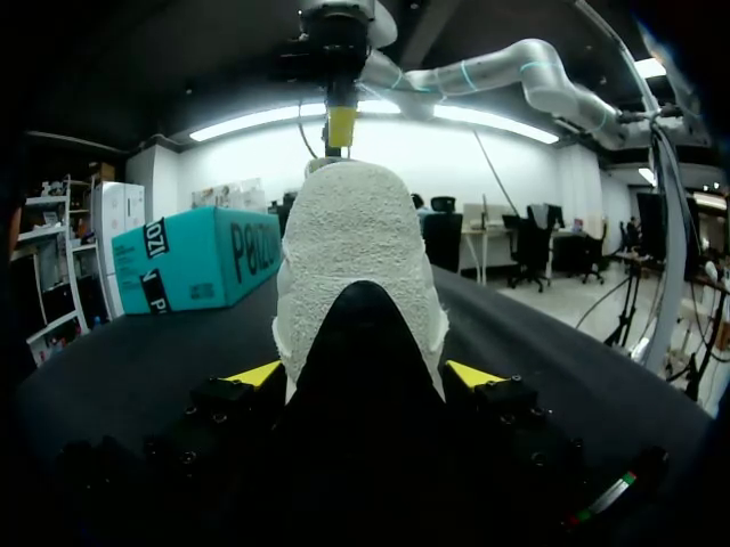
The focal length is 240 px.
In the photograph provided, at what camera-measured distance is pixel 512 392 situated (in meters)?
0.06

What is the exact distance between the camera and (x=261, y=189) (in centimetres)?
285.7

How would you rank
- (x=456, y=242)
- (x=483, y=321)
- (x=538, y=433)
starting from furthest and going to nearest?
(x=456, y=242)
(x=483, y=321)
(x=538, y=433)

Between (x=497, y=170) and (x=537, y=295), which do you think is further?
(x=497, y=170)

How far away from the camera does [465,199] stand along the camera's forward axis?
3213 millimetres

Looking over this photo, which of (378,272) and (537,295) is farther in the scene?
(537,295)

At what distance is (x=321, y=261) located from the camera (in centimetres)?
8.6

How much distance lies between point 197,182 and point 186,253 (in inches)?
144.83

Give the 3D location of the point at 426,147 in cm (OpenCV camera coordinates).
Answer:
(87.1, -190.2, 302.1)

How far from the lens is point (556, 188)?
323.9 centimetres

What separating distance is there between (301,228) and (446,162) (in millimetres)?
3648

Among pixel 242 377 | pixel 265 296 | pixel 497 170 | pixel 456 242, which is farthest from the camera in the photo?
pixel 497 170

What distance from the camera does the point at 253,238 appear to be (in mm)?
460

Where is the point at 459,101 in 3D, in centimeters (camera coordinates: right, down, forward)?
(130.2, -247.4, 249.0)

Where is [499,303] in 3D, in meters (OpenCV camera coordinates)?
(0.163, 0.029, 0.261)

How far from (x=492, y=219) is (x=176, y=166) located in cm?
498.6

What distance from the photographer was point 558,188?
3.24 meters

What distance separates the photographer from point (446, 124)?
296.4 cm

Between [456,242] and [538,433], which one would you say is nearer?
[538,433]

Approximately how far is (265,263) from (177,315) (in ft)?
0.83

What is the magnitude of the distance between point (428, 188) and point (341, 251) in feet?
11.26

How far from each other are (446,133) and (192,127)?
3714 mm

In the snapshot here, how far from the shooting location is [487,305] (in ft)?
0.84
